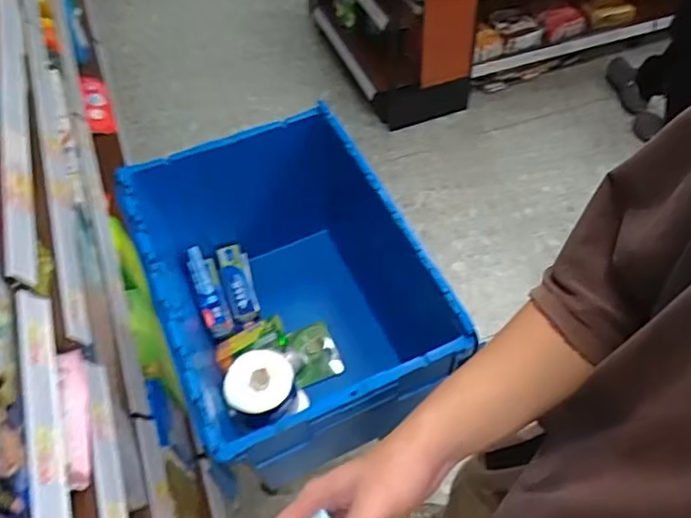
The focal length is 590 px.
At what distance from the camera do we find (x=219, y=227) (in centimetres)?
134.1

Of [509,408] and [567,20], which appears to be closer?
[509,408]

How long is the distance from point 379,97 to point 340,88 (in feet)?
1.458

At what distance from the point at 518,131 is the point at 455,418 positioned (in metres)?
2.340

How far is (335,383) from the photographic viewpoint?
4.116ft

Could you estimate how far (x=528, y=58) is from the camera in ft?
8.558

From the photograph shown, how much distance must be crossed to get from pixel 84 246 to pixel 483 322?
48.63 inches

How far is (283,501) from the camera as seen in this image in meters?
1.669

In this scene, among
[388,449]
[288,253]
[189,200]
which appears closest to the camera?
[388,449]

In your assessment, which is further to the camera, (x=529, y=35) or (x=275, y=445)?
(x=529, y=35)

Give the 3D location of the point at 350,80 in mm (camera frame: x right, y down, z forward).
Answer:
(25, -842, 2802)

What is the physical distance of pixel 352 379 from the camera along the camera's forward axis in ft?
4.128

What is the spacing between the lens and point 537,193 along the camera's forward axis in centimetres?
230.1

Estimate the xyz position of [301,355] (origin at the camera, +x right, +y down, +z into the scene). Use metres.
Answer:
(-0.092, 0.208, 1.282)

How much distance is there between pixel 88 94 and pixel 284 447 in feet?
6.108

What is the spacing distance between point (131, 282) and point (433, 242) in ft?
3.506

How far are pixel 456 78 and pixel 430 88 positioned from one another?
0.375ft

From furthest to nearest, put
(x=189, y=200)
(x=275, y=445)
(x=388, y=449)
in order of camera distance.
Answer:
(x=189, y=200)
(x=275, y=445)
(x=388, y=449)

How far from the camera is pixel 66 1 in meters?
2.551

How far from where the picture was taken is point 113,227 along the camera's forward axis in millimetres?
1588

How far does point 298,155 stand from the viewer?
1.253 metres

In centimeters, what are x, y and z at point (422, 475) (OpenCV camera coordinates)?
(5.2, 14.6, 39.8)

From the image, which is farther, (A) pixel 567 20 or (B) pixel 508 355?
(A) pixel 567 20
